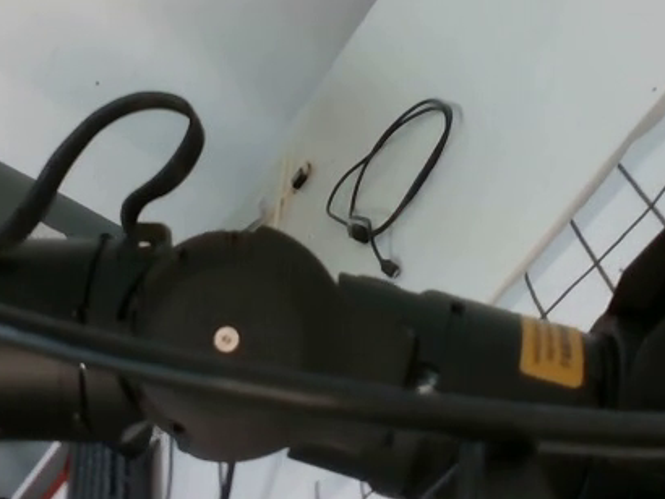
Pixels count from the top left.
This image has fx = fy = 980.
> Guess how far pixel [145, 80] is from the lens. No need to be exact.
136cm
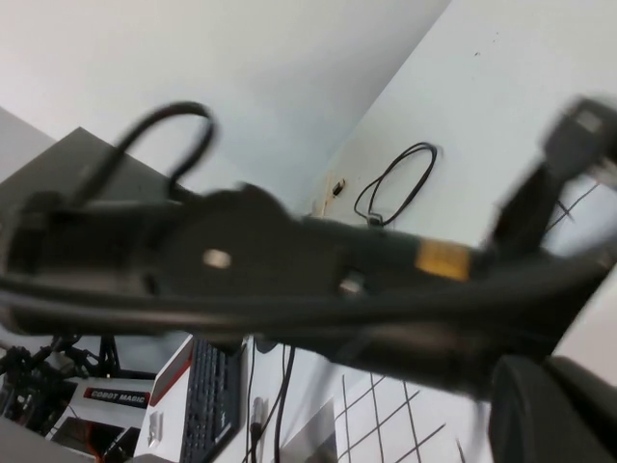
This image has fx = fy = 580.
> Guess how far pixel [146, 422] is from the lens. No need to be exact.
116cm
